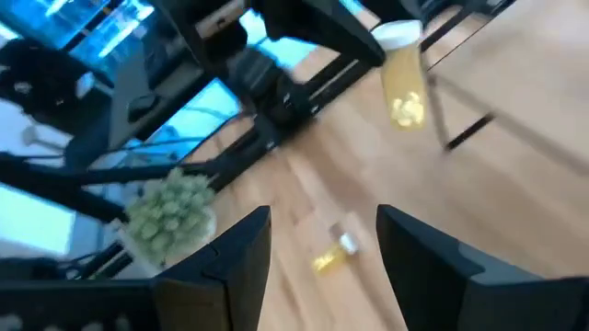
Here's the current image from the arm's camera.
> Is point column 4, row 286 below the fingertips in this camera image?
yes
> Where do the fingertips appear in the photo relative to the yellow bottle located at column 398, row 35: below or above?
below
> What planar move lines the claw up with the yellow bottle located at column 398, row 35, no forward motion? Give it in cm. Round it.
5 right / 7 up
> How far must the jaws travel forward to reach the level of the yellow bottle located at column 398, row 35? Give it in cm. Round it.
9
